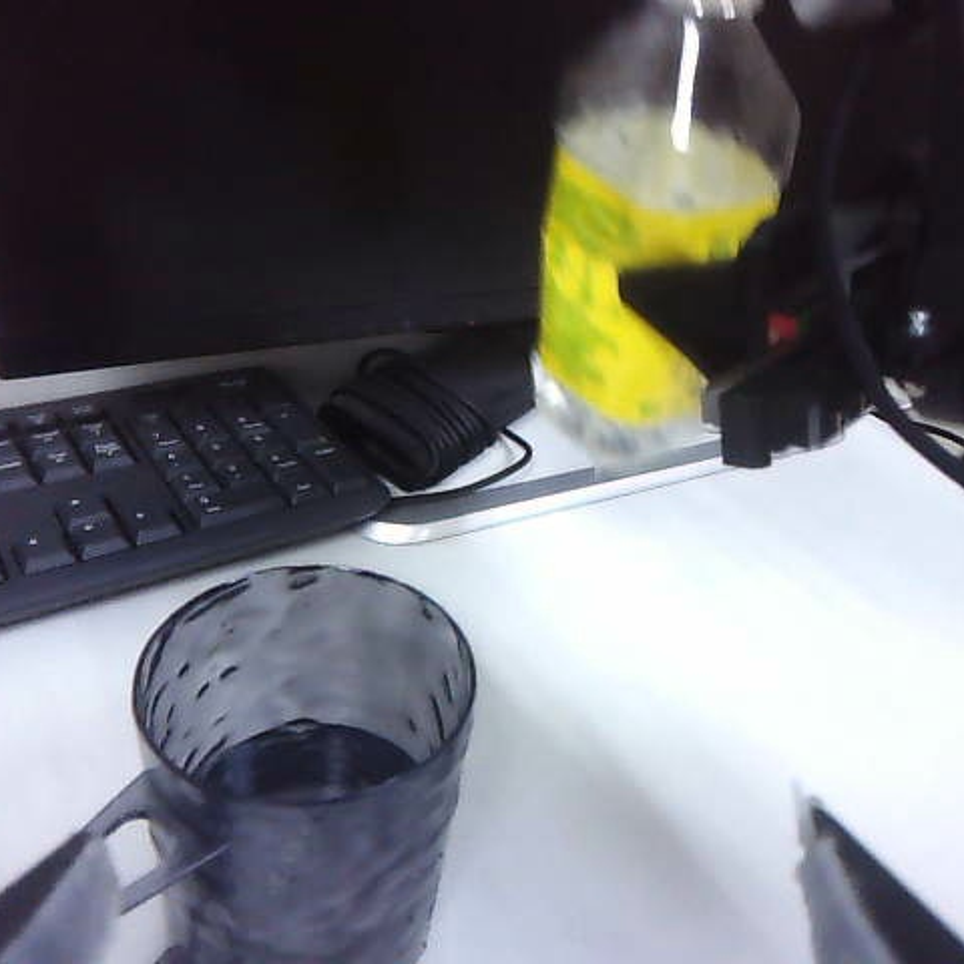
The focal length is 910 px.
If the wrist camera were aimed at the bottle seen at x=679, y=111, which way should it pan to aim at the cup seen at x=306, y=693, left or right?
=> left
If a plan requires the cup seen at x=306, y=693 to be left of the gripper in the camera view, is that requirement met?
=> yes
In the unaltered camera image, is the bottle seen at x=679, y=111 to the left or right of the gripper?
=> right
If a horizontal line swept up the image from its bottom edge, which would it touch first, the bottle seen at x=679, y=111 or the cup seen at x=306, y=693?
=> the cup
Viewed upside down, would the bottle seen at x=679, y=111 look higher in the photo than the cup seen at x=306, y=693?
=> no
